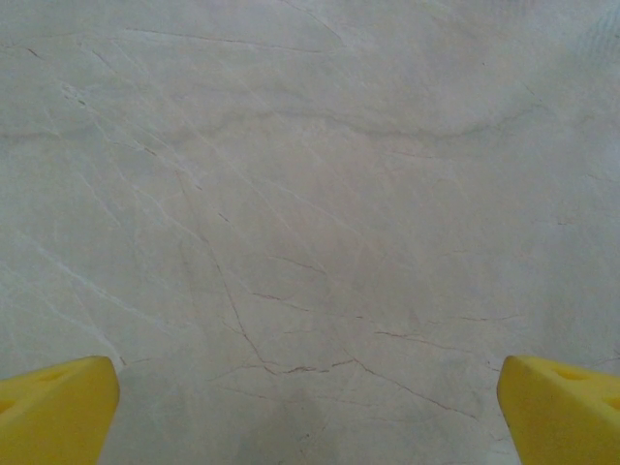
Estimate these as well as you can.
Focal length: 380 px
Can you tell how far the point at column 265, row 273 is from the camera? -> roughly 5.8 inches
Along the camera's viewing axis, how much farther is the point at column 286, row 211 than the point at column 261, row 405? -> roughly 1.4 inches
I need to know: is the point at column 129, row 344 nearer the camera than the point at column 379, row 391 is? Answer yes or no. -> yes
